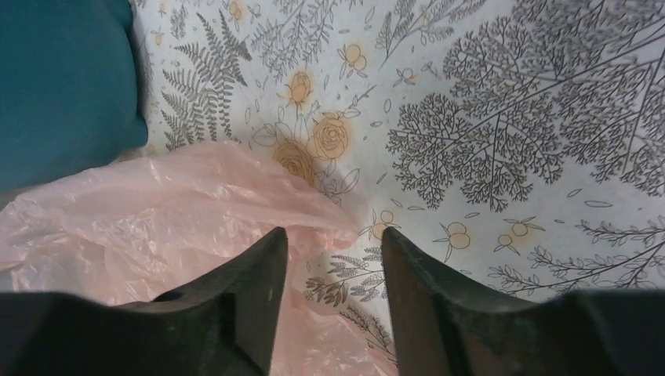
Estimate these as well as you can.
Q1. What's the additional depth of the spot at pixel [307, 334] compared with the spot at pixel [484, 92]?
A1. 6 cm

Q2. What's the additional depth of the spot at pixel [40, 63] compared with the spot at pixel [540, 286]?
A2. 8 cm

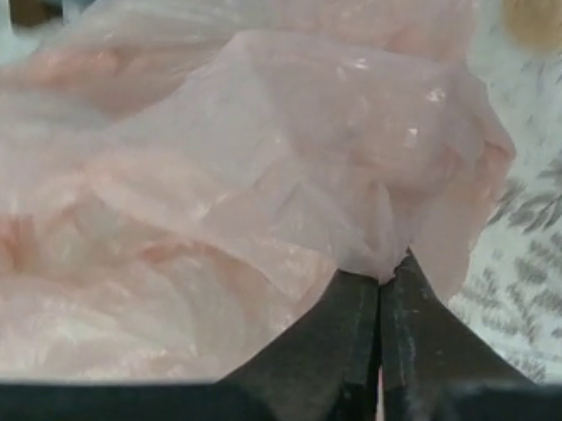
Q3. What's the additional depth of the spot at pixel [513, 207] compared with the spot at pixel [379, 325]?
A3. 22 cm

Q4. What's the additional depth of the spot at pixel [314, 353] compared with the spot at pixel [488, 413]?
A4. 6 cm

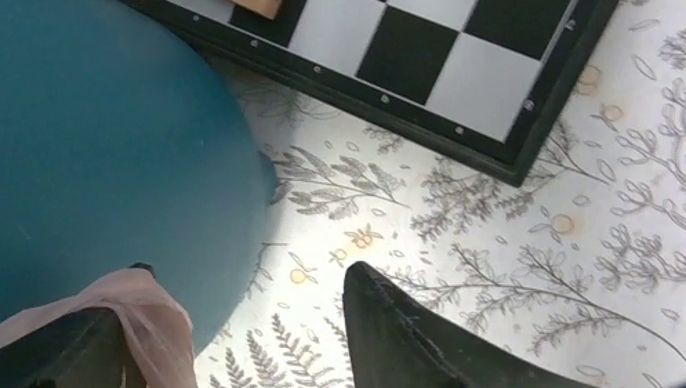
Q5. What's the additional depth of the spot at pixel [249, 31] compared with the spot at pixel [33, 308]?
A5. 17 cm

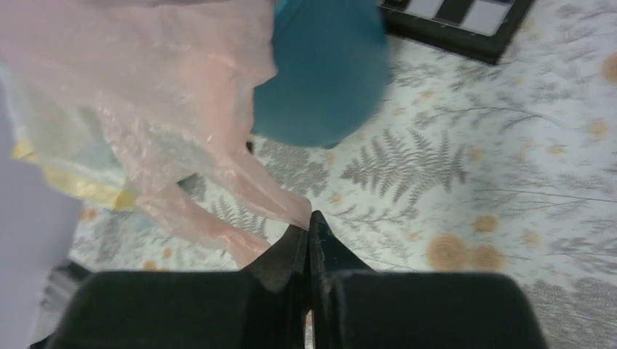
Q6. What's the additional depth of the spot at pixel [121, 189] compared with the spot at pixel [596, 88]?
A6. 8 cm

